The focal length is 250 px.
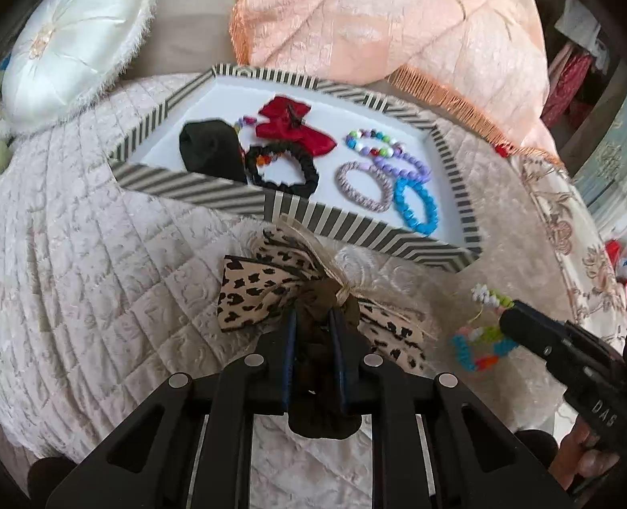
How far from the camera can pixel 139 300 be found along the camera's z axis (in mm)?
131

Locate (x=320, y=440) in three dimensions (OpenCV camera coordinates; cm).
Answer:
(0.4, 11.0, 11.7)

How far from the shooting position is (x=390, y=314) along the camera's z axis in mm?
141

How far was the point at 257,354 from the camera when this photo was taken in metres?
0.081

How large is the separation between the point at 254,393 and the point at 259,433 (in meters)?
0.075

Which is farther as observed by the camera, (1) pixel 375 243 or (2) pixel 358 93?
(2) pixel 358 93

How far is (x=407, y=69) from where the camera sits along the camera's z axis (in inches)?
13.13

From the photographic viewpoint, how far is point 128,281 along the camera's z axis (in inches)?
5.34

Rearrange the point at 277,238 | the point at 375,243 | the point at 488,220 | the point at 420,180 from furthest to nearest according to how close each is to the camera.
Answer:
1. the point at 488,220
2. the point at 420,180
3. the point at 375,243
4. the point at 277,238

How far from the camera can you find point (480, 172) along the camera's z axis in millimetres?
334

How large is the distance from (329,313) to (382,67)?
16.90 inches

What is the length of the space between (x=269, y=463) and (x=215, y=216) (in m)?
0.177

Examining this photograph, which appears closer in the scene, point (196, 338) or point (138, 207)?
point (196, 338)

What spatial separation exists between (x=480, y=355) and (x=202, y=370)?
182mm

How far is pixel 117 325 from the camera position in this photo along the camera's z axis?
0.118 metres

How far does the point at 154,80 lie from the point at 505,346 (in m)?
0.584

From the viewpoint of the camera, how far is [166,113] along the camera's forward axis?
0.648 feet

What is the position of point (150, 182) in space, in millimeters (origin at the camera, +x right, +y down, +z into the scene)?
(-130, -57, 160)

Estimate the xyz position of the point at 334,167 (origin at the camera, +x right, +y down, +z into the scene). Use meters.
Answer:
(0.021, -0.086, 0.232)

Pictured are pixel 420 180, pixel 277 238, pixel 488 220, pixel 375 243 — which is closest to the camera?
pixel 277 238

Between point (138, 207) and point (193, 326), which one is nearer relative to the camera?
point (193, 326)

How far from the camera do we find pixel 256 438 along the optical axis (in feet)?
0.359

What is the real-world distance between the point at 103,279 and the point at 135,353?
6.3 centimetres
